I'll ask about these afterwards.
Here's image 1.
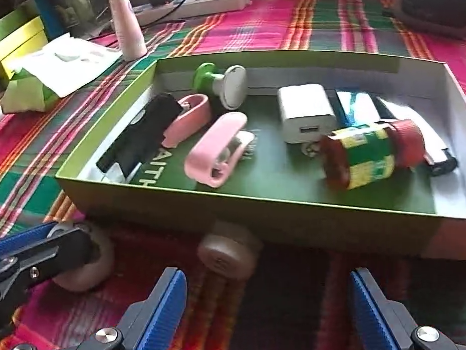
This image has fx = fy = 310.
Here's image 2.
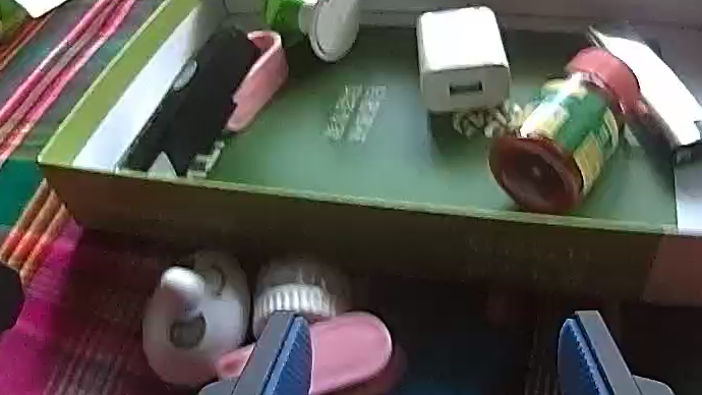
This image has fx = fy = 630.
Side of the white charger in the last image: right.
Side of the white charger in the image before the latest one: right.
